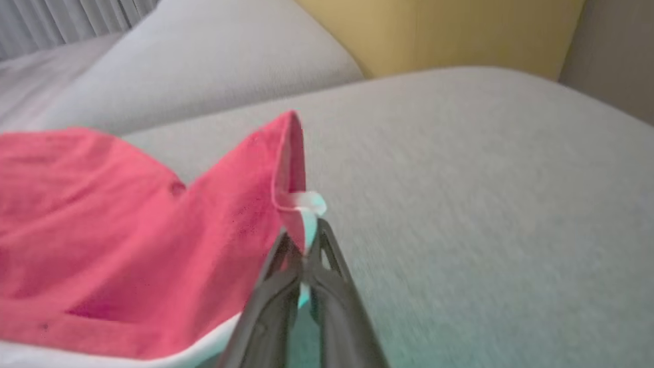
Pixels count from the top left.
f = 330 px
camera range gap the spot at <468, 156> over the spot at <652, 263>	3.2 inches.
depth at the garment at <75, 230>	6.6 inches.
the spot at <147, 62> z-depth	22.9 inches.
